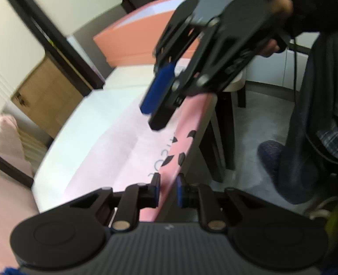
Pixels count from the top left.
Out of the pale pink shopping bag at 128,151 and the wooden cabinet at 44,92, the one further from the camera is the wooden cabinet.
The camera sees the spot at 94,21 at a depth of 17.1 inches.
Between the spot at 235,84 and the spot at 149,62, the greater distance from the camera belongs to the spot at 149,62.
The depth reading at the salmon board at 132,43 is 13.3 inches.
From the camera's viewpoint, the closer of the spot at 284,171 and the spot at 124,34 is the spot at 124,34.
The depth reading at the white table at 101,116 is 12.8 inches.
